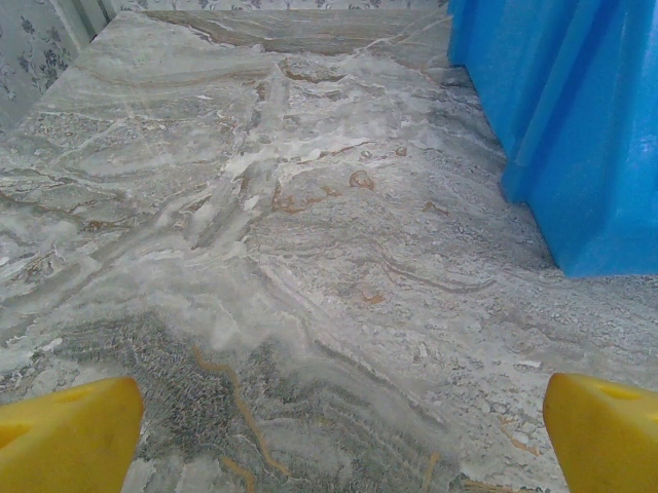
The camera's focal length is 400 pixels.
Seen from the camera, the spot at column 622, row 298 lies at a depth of 17 centimetres.
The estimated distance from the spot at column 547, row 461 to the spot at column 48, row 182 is 28 centimetres.
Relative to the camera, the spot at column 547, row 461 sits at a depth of 14 centimetres.
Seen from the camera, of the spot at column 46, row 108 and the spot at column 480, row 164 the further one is the spot at column 46, row 108.
